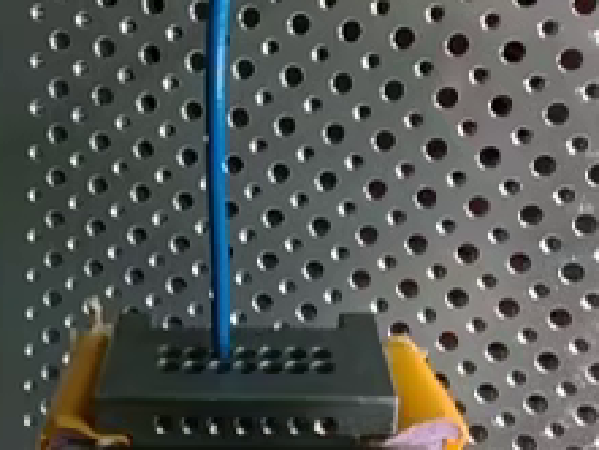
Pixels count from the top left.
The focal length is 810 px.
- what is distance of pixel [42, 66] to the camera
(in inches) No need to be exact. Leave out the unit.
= 14
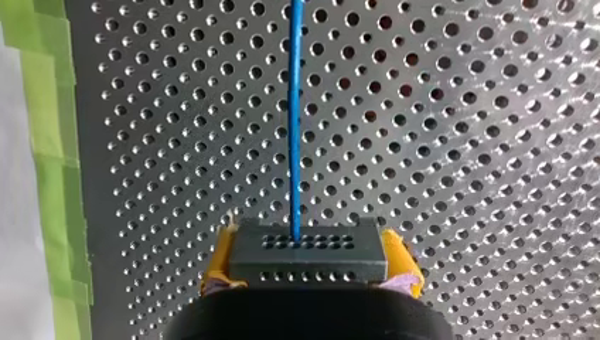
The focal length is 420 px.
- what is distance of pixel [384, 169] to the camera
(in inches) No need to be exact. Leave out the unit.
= 12
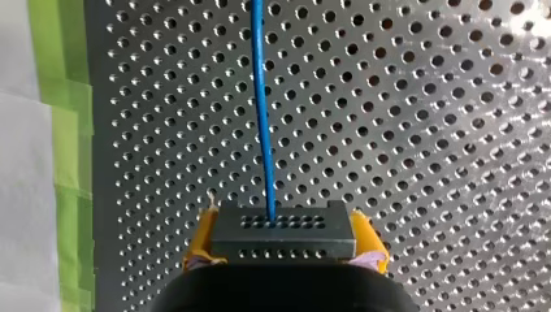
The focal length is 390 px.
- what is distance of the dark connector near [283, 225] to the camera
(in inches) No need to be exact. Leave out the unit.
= 4
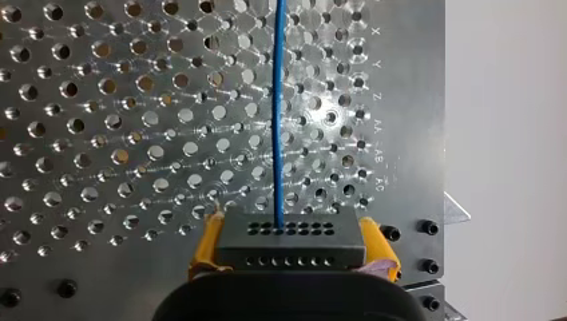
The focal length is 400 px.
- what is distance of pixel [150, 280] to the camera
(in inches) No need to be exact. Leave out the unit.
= 10
